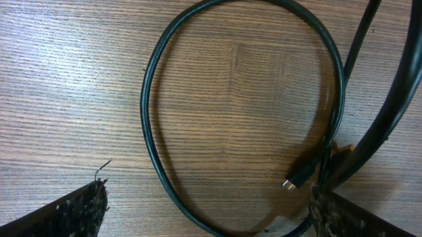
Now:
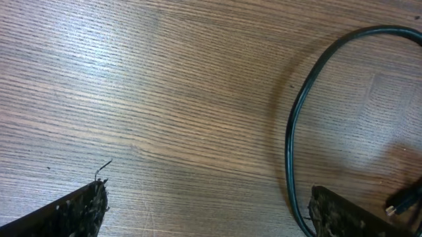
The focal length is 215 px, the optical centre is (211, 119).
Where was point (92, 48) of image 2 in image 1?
out of view
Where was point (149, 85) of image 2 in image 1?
out of view
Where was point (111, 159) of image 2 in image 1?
out of view
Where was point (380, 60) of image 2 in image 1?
[239, 30]
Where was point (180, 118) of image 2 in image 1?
[28, 119]
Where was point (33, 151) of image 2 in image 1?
out of view
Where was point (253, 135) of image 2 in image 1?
[114, 127]
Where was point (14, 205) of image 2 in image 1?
out of view
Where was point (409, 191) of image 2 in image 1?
[302, 164]
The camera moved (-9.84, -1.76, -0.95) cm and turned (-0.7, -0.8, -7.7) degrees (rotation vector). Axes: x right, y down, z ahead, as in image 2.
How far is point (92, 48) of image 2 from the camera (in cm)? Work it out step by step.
Match in image 1: out of view, so can't triangulate
Depth by eye ≈ 14.2 cm
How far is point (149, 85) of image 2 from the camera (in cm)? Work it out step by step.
Match in image 1: out of view, so can't triangulate
Depth by eye ≈ 14.9 cm
